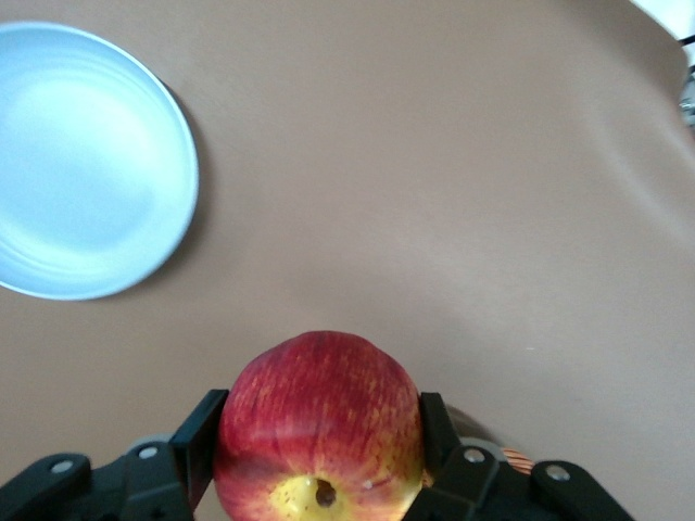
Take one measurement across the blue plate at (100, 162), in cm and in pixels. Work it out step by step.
True size ≈ 19.1 cm
Opposite edges: (98, 37), (98, 296)
Apparent size = 296 − 37 = 259 px
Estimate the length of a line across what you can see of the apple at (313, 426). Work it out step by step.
True size ≈ 6.2 cm
Opposite edges: (219, 426), (420, 426)
Apparent size = 420 − 219 = 201 px
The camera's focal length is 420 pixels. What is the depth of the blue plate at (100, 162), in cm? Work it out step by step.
Distance from the camera = focal length × true size ÷ apparent size = 420 × 19.1 ÷ 259 = 31.0 cm
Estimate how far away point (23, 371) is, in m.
0.352
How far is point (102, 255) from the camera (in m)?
0.335
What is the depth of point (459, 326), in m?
0.401
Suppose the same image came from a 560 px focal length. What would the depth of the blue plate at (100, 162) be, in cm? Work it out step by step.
Distance from the camera = focal length × true size ÷ apparent size = 560 × 19.1 ÷ 259 = 41.3 cm
